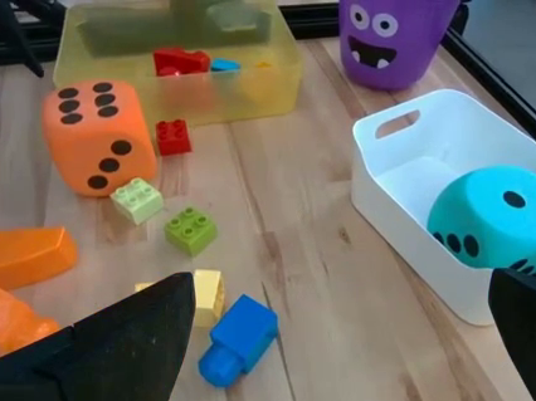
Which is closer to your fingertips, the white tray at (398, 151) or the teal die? the teal die
